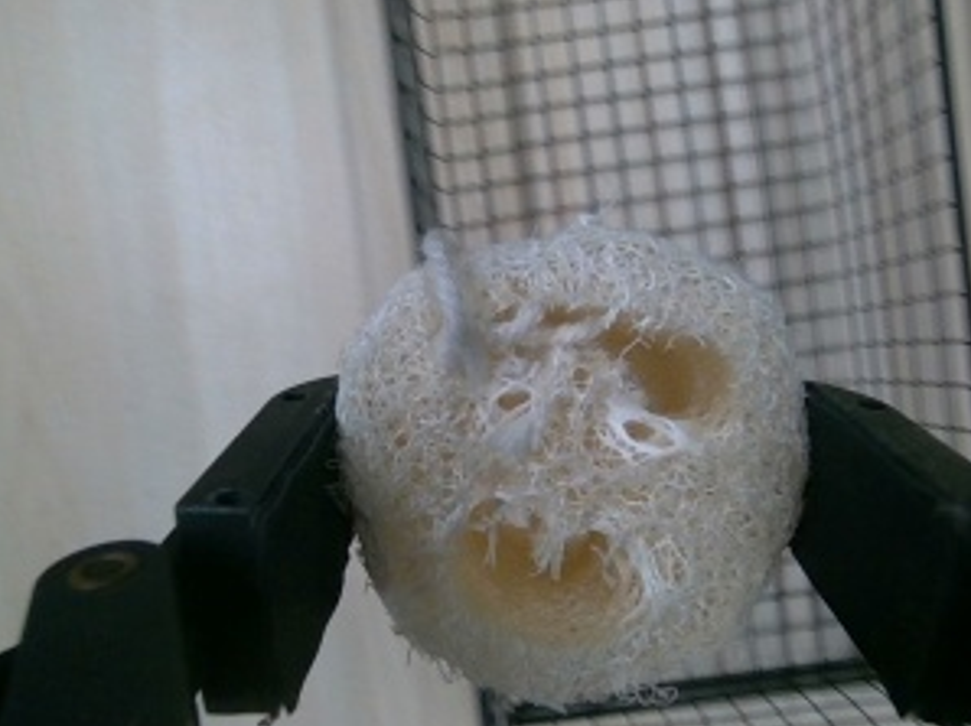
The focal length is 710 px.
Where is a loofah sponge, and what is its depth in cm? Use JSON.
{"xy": [571, 392], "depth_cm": 7.1}
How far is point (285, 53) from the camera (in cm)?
26.8
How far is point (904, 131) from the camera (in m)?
0.262
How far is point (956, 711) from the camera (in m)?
0.070
